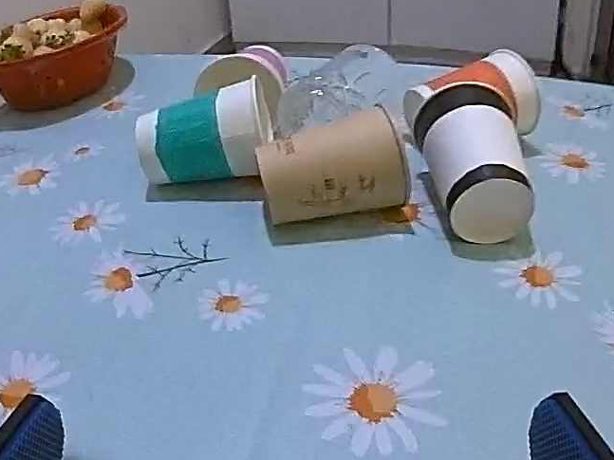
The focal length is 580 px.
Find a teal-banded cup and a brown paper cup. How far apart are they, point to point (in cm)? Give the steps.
Teal-banded cup: at (195, 139), depth ~ 39.2 cm
Brown paper cup: at (335, 177), depth ~ 34.9 cm
Difference across the image ~ 9.7 cm
Depth difference = 39.2 - 34.9 = 4.3 cm
Distance = sqrt(difference across the image**2 + depth difference**2) = sqrt(9.7**2 + 4.3**2) = 10.6 cm
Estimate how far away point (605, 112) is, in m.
0.49
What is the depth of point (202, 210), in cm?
40.4
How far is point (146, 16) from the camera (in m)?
1.35
